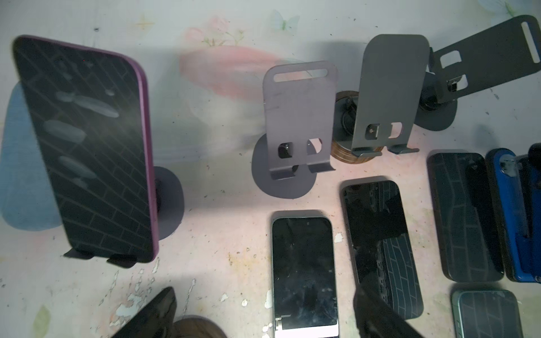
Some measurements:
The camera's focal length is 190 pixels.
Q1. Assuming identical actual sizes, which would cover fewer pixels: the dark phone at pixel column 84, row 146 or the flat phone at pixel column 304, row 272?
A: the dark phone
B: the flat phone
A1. B

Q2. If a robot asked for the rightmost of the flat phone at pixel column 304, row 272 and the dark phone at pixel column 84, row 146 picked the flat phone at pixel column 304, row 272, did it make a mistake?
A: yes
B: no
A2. B

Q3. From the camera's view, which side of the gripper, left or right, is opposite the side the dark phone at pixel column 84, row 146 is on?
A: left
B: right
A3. B

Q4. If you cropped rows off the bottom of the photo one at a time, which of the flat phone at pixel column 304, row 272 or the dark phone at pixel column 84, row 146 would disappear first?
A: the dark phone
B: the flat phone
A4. B

